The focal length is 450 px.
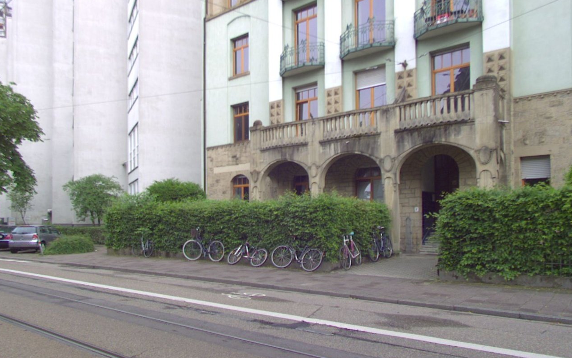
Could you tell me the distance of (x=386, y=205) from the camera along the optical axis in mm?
15486

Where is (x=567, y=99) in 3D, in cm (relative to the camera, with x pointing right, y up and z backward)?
(862, 236, -1468)

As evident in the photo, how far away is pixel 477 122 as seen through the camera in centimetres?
1425

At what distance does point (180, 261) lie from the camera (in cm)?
1564

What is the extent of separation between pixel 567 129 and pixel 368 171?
25.9ft

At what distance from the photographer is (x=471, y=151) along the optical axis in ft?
46.9

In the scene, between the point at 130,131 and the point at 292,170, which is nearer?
the point at 292,170

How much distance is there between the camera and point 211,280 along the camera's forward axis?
11364 mm

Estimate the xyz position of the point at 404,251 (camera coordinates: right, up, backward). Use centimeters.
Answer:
(435, -262, -1674)

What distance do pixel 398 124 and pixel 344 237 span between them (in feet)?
16.0

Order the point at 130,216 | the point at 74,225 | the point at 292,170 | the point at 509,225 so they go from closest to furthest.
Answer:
the point at 509,225 < the point at 130,216 < the point at 292,170 < the point at 74,225

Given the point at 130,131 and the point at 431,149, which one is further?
the point at 130,131

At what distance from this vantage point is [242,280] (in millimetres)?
11036

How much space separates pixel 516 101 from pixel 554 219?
23.9 ft

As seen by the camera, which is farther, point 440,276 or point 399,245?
point 399,245

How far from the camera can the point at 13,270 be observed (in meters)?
13.9

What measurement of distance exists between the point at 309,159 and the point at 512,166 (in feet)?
22.9

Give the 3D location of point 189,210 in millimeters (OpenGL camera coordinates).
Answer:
(-3552, -1116, -16124)

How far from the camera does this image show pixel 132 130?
3184 cm

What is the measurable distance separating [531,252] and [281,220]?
6543 millimetres

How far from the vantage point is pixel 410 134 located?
50.7 ft

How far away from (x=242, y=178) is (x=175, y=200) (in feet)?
15.9

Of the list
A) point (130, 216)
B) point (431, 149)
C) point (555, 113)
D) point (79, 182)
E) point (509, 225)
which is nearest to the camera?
point (509, 225)
